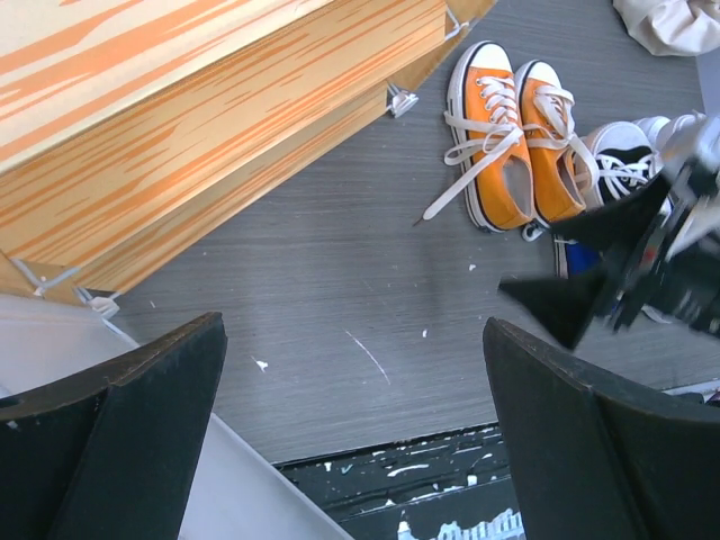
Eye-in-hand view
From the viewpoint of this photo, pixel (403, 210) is 531 mm away.
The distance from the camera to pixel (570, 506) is 89 mm.
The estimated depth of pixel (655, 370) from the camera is 639 mm.
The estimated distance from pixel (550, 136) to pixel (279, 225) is 347 mm.
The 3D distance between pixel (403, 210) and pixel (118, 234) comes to 328 mm.
